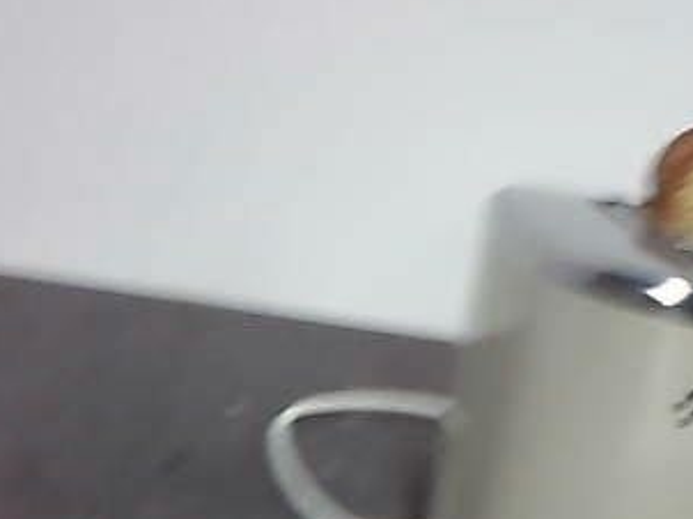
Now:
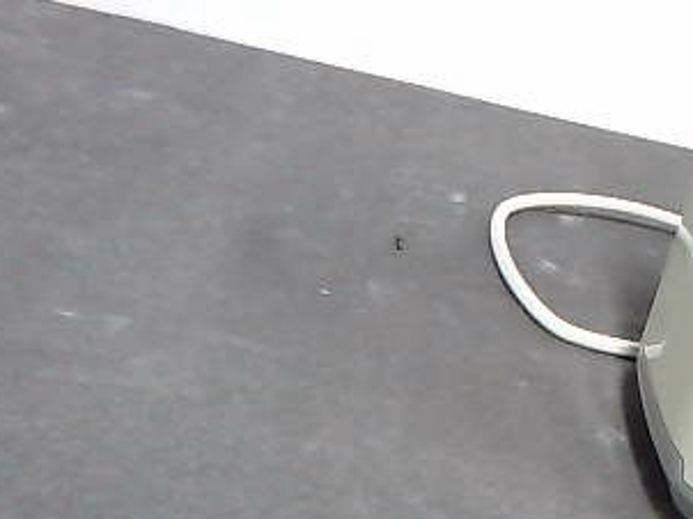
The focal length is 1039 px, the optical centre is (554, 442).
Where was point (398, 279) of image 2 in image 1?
[173, 503]
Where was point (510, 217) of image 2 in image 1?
[290, 426]
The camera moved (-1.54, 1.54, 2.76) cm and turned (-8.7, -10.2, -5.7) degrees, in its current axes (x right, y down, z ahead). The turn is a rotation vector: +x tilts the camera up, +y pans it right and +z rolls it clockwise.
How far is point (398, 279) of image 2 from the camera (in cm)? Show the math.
Match in image 1: (173, 503)
Lens distortion: small
With the camera's turn undone = (173, 503) rotated by (8.7, 10.2, 5.7) degrees = (374, 318)
Shift in y = 318 - 279 = 39 px
Pixels from centre = 318 - 442 = -124 px
Depth = (focal length * move down - pixels from centre * move ahead) / shift = (1039 * 1.54 - (-124) * 2.76) / 39 = (1600.06 - (-342.24)) / 39 = 1942.3 / 39 = 49.8 cm
